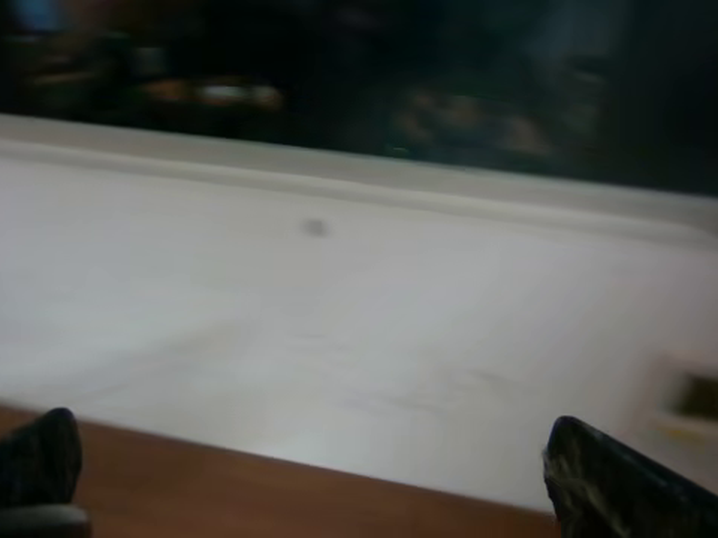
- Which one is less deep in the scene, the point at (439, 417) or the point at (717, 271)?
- The point at (717, 271)
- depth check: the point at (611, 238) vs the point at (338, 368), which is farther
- The point at (338, 368)
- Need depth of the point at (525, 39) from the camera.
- 0.420 metres
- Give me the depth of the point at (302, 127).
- 0.473 metres
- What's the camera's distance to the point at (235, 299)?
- 0.514 metres
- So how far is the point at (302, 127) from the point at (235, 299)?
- 0.193 metres
